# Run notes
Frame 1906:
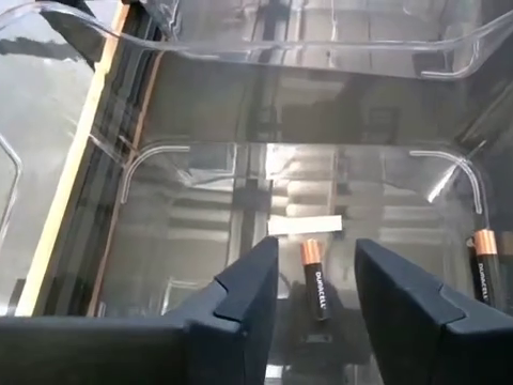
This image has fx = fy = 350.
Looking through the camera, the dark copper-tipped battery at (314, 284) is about 8 inches away.
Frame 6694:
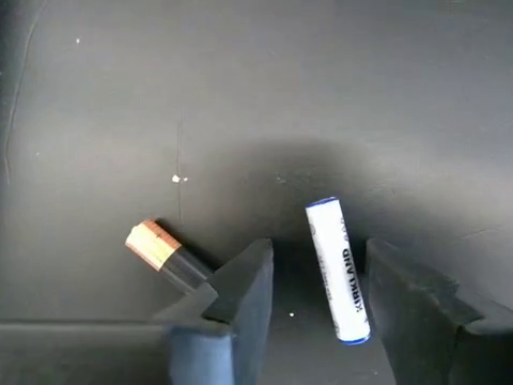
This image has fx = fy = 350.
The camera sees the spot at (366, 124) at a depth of 4 inches.
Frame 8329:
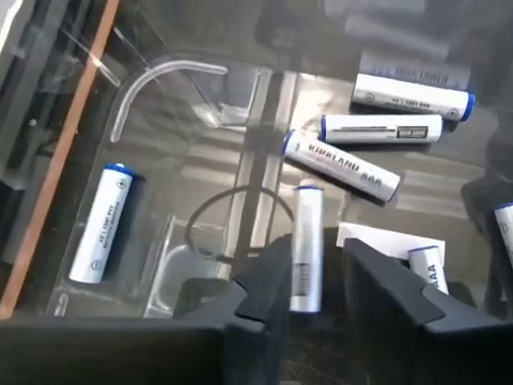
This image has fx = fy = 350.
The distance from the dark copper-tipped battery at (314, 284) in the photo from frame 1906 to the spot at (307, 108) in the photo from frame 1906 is 5 inches.
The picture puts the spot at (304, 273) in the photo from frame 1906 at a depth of 8 inches.
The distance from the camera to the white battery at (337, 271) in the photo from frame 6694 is 4 inches.
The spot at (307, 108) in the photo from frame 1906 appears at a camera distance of 10 inches.
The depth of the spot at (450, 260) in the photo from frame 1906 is 8 inches.
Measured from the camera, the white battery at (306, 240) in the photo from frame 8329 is 5 inches away.
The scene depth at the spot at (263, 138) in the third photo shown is 5 inches.
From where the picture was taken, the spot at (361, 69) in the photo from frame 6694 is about 4 inches away.
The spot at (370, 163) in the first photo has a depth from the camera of 9 inches.
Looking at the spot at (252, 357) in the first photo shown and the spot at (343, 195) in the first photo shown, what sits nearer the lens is the spot at (252, 357) in the first photo shown.
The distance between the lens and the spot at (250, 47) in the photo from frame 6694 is 4 inches.
